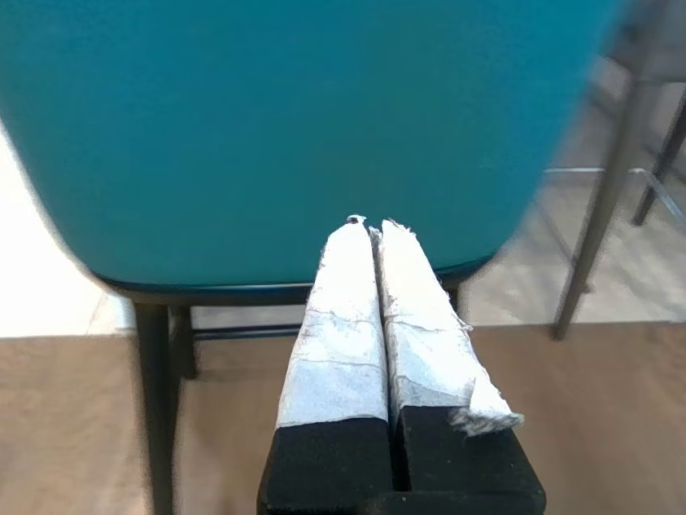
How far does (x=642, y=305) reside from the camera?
1.245 metres

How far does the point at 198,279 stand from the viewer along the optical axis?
14.66 inches

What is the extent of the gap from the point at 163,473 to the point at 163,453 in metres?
0.036

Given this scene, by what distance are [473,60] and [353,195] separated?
0.341 feet

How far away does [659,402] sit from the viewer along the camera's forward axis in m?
1.026

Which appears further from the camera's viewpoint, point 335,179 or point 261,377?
point 261,377

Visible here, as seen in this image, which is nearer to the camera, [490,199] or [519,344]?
[490,199]

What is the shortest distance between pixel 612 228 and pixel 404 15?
4.700 ft

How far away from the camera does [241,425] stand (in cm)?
95.8

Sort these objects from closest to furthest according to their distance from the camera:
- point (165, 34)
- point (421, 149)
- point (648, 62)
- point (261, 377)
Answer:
point (165, 34) → point (421, 149) → point (648, 62) → point (261, 377)

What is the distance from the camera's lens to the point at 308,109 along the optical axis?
0.282 metres

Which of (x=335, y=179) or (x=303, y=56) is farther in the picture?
(x=335, y=179)

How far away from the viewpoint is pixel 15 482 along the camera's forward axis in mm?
843

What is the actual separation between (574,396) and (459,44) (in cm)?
93.9

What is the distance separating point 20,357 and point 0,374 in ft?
0.163

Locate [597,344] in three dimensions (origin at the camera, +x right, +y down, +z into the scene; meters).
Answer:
(0.545, 0.186, 1.144)

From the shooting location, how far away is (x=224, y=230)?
339mm

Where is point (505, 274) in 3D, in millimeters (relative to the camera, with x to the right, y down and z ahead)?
(401, 42, 1322)

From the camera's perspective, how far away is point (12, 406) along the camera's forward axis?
95.6 centimetres

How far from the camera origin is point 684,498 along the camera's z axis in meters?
0.876

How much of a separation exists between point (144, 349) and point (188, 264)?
17.8cm

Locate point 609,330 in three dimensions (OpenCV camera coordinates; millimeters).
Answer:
(587, 162, 1181)

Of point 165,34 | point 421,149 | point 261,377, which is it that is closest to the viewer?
point 165,34
